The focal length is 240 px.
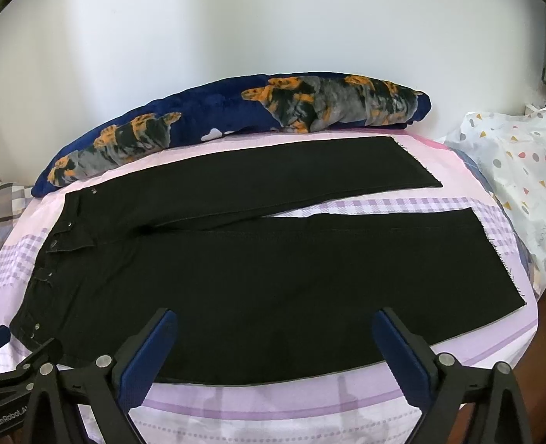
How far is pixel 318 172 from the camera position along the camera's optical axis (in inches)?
15.19

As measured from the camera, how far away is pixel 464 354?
0.159 m

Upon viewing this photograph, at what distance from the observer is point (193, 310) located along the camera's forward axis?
0.222 metres

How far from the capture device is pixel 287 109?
18.11 inches

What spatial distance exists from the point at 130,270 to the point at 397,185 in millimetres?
419

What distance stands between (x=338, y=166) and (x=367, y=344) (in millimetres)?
298

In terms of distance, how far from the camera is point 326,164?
1.317 ft

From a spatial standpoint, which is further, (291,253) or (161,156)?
(161,156)

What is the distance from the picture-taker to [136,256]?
27.5cm

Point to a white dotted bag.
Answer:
[529,172]

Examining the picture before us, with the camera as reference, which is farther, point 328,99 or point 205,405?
point 328,99

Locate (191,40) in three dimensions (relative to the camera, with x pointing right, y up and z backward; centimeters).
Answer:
(-20.1, 44.9, -43.5)

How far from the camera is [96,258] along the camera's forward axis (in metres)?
0.272

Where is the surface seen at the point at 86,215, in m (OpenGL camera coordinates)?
(-0.346, 0.019, -0.344)

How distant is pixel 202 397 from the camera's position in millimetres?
161

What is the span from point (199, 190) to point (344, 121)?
1.168 ft

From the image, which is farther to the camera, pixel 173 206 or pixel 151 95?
pixel 151 95

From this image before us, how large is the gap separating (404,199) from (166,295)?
0.360 m
